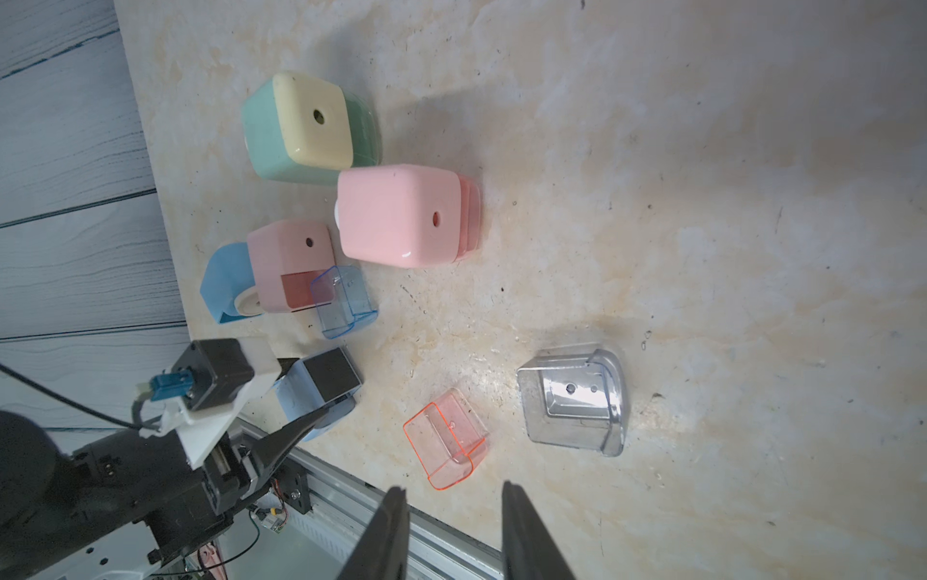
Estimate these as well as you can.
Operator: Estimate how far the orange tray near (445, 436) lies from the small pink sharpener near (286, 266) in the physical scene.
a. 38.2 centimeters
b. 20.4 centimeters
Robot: b
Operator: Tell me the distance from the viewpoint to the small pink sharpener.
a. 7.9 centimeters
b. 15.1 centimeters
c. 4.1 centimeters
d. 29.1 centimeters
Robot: d
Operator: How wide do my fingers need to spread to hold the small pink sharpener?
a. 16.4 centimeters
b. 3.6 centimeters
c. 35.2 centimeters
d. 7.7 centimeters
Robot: d
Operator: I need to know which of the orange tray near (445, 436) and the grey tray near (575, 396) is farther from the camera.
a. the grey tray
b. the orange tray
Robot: b
